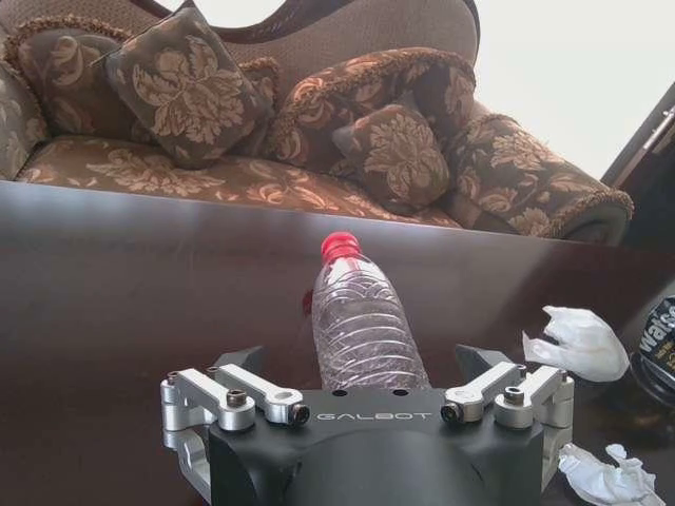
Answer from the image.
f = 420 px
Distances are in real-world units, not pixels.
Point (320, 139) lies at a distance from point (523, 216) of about 0.67 meters.
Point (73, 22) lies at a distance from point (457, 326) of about 1.24 meters.
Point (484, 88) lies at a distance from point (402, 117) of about 0.81 meters.
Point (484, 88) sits 1.92 meters from the camera.
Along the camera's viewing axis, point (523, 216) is 1.24 meters out.
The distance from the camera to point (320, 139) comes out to 1.34 meters.
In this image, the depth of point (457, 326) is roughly 0.37 meters.
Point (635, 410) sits 0.35 meters from the camera.
